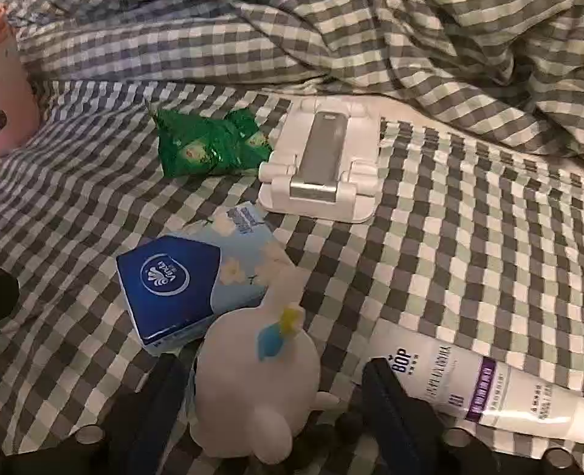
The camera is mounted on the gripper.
Looking at this photo, what's the depth of the blue Vinda tissue pack at <183, 283> (cm)? Answer in a sentence.
=> The image puts the blue Vinda tissue pack at <183, 283> at a depth of 15.0 centimeters.
how far is it the blue Vinda tissue pack at <183, 283> to the white tube at <487, 387>
Use cm. Answer in a sentence.
=> In the real scene, the blue Vinda tissue pack at <183, 283> and the white tube at <487, 387> are separated by 13.3 centimeters, point to point.
Work out how far the white bear figurine at <256, 374> is from the camera's viewpoint. Use cm. Answer in a sentence.
=> The image puts the white bear figurine at <256, 374> at a depth of 9.4 centimeters.
Find the distance between the white tube at <487, 387> and the camera. Use cm. Answer in a sentence.
=> The camera depth at the white tube at <487, 387> is 12.9 centimeters.
